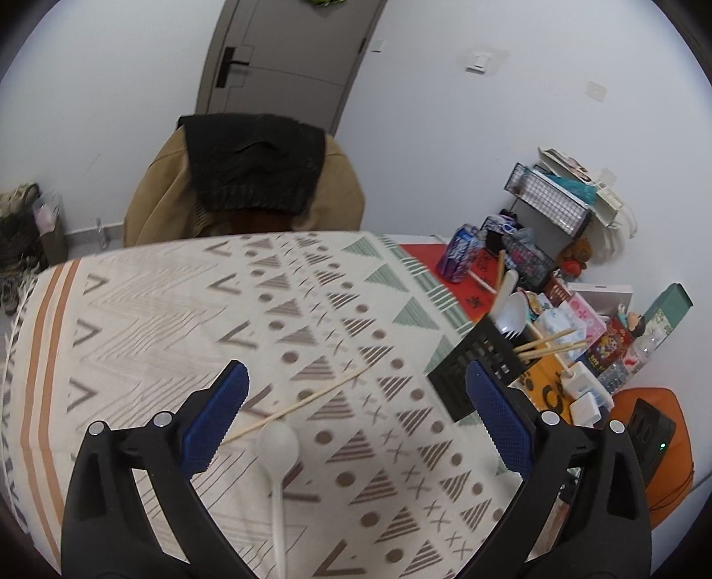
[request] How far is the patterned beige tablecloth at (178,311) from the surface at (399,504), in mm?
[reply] About 316 mm
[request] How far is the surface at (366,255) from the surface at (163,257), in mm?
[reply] About 342 mm
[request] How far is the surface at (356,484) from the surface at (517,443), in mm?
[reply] About 203 mm
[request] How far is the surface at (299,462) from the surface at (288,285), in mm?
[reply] About 235 mm
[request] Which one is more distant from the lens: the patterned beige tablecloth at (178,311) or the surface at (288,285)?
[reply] The surface at (288,285)
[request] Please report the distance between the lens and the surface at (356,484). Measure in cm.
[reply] About 20.5 cm
